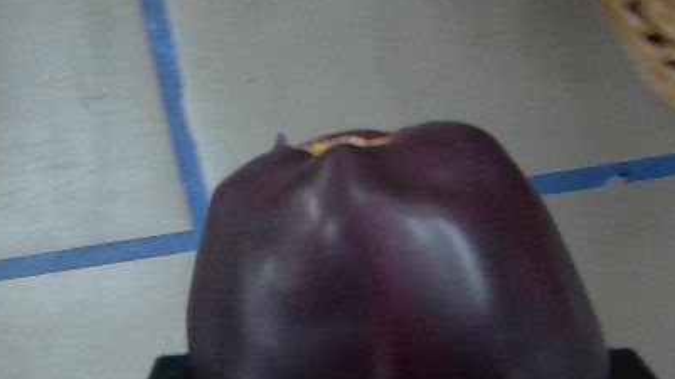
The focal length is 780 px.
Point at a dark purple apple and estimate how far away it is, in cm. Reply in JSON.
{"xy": [396, 344], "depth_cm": 13.2}
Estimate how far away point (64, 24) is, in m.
0.30
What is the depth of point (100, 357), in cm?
33.6
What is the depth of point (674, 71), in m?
0.25
